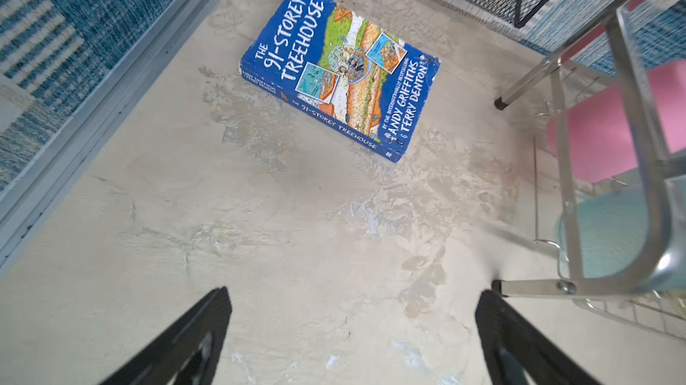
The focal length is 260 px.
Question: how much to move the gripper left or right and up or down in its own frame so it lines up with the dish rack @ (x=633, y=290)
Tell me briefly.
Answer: The gripper should go 17.4 cm right and 5.0 cm down.

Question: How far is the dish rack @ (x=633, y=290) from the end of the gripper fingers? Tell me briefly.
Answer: I'd put it at 18.6 cm.

